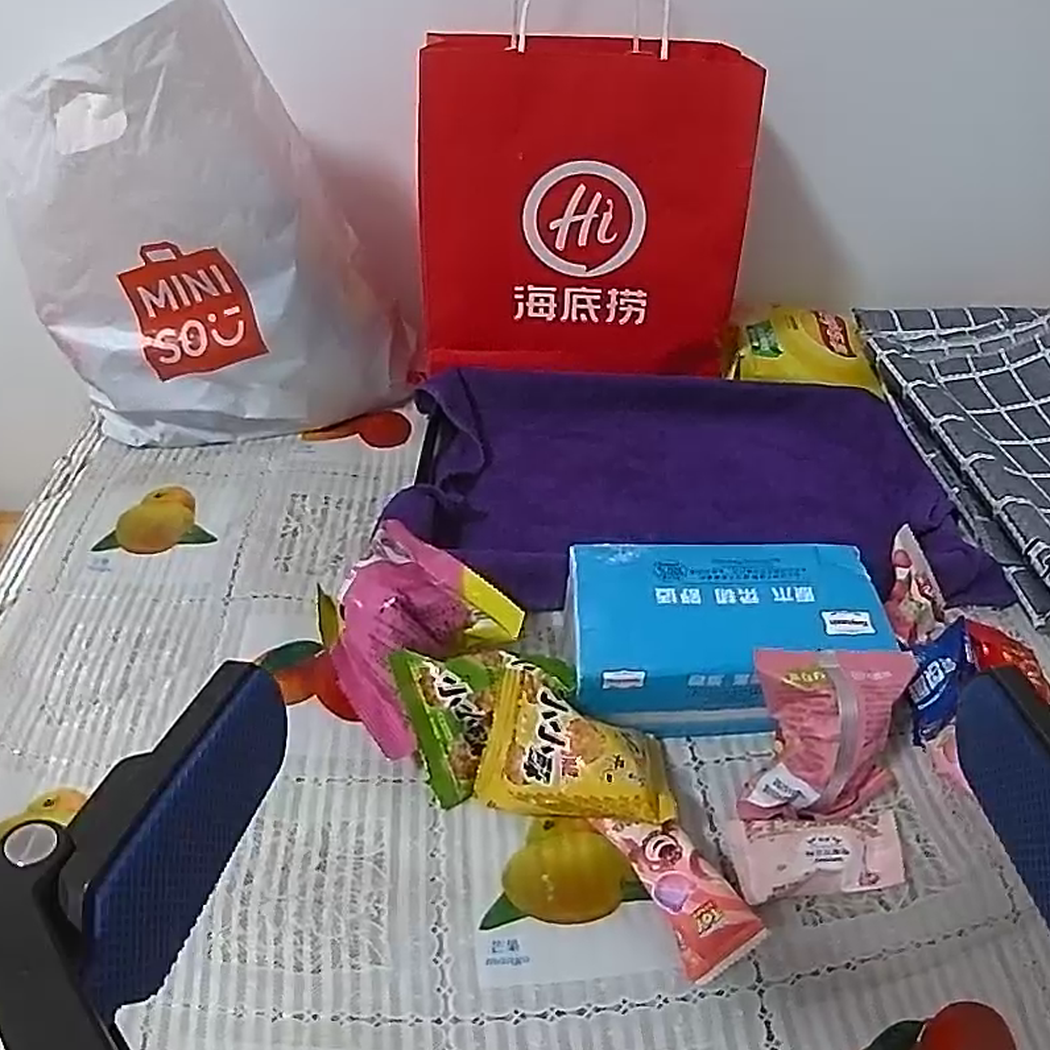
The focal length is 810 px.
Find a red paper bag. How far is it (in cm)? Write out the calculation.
Location: (591, 210)
Opposite edges: (420, 175), (750, 178)
Size in the image = sqrt((750 - 420)^2 + (178 - 175)^2) = 330 px
Physical size ≈ 22.5 cm
Distance from the camera = focal length * physical size / size in the image = 810 * 22.5 / 330 = 55.2 cm
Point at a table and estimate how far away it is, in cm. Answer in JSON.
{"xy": [637, 1041], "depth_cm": 24.6}
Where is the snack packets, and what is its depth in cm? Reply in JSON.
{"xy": [552, 744], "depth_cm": 31.5}
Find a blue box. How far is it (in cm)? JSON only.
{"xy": [716, 625], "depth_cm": 36.5}
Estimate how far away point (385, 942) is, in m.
0.27
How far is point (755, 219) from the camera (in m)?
0.69
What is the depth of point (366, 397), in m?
0.58
